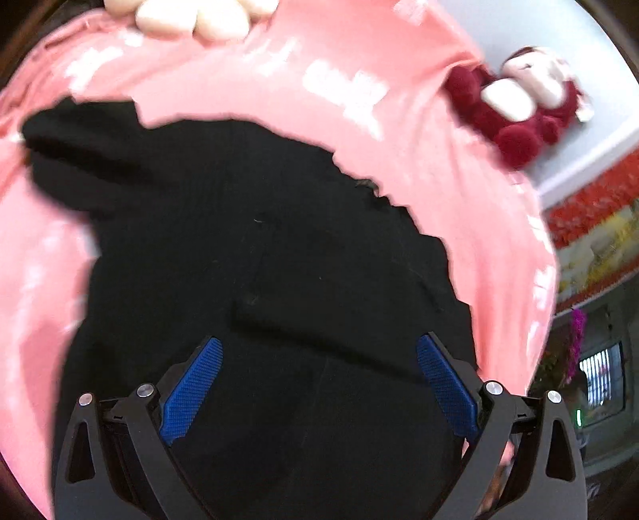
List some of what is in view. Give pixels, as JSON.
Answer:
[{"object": "dark red plush toy", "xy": [515, 112]}, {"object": "black garment", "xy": [256, 288]}]

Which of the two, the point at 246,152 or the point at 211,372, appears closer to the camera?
the point at 211,372

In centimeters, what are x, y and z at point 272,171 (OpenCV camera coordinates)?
(-4.1, -8.2, 19.6)

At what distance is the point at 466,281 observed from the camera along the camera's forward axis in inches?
17.63

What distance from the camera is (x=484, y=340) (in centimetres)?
39.0

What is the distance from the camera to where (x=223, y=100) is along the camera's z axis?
24.8 centimetres

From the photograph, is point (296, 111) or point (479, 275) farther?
point (479, 275)

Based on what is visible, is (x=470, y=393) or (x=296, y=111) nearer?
(x=470, y=393)

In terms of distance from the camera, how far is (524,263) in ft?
1.40

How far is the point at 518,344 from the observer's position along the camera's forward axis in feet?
1.30

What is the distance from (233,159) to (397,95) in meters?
0.64

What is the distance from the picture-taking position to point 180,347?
0.363 feet

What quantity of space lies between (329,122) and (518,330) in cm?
57.3

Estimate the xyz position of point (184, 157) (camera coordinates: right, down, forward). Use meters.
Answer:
(-0.102, -0.083, 0.151)

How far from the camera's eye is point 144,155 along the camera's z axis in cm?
12.6

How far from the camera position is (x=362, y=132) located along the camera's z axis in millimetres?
446

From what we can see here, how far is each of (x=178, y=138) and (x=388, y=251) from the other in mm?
221

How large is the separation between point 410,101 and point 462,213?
377 millimetres
